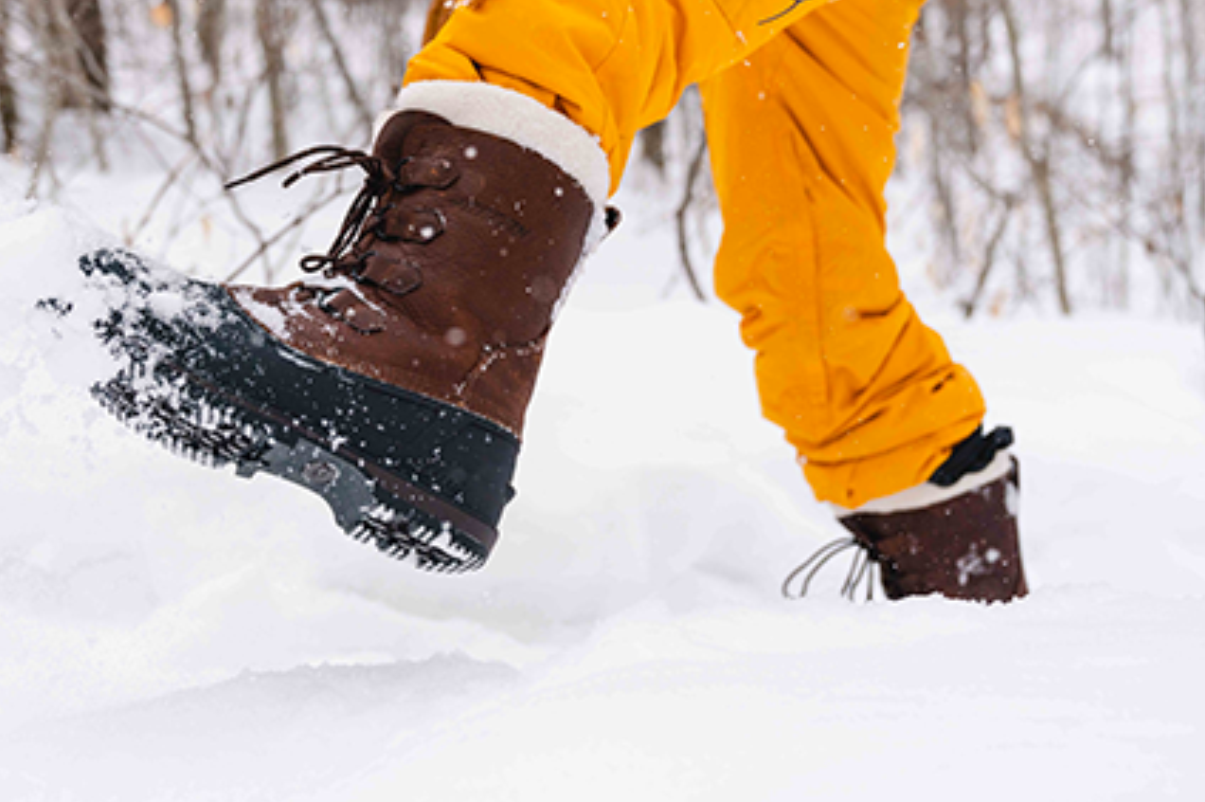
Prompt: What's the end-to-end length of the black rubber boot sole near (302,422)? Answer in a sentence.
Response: I'd put the black rubber boot sole near (302,422) at 0.312m.

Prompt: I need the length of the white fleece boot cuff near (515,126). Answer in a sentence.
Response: I'd put the white fleece boot cuff near (515,126) at 0.144m.

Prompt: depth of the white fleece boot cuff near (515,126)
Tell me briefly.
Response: Looks like 0.943m.

